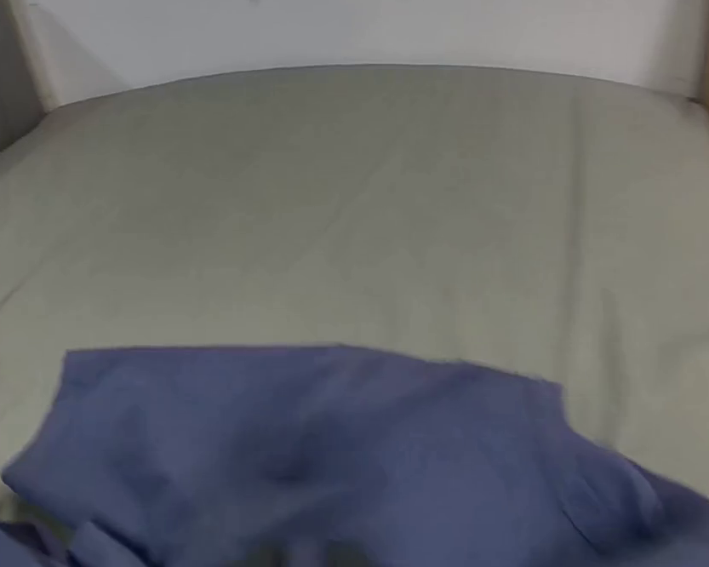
### Let me know the depth of the point at (271,526). Report lengths in mm.
~205 millimeters

### Is it the case that the point at (381,229) lies farther from the camera than the point at (357,369)?
yes

### How far away from the viewer does the point at (423,128) sit (mm)?
~625 millimeters

### Which is nearer to us in this shot, the point at (308,237) or the point at (13,112)?
the point at (308,237)

### What's the depth of the point at (67,314) in this frame (mm)?
~372 millimeters

### Measure the straight-line distance from the point at (381,229) to the point at (308,237). Report lengths in mm.
~65 millimeters

